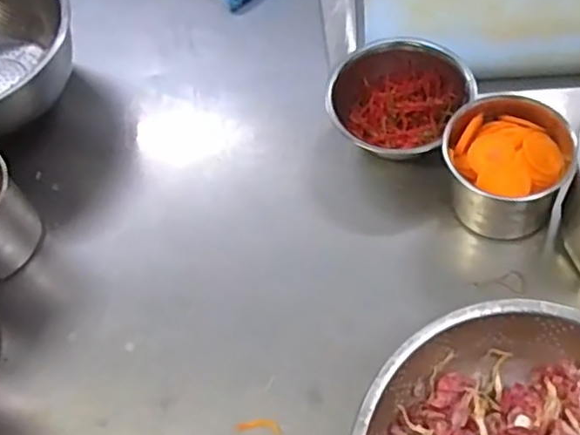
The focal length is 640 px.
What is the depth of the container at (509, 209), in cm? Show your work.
Edges: (509, 93), (509, 240)
Physical span ≈ 14.6 cm
Span in pixels = 240 - 93 = 147 px
Distance = focal length · physical span / span in pixels = 640 · 14.6 / 147 = 63.6 cm
